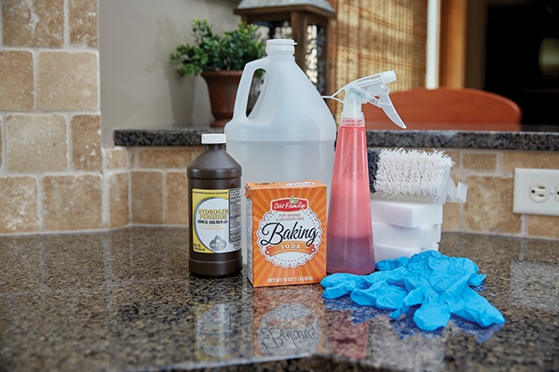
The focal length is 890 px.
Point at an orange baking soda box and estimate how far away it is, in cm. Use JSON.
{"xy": [286, 233], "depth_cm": 108.2}
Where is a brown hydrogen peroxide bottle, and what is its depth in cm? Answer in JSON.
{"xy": [215, 211], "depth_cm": 108.7}
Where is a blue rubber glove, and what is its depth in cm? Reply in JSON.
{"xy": [420, 289], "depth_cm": 102.6}
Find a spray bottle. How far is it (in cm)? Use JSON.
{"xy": [355, 178], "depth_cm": 111.8}
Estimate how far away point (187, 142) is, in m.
1.47
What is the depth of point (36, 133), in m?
1.39
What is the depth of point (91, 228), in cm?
144.0
